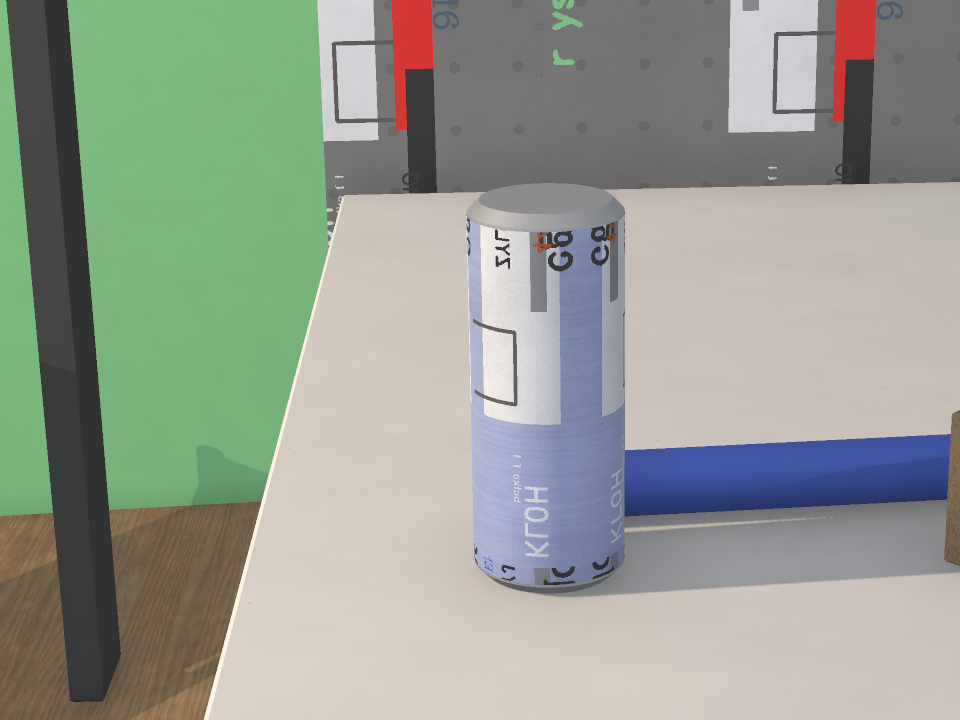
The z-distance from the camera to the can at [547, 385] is 67cm.
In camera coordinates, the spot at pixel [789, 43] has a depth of 125cm.
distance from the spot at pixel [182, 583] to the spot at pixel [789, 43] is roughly 194cm
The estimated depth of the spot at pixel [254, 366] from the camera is 325cm.
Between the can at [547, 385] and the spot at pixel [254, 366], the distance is 260cm.
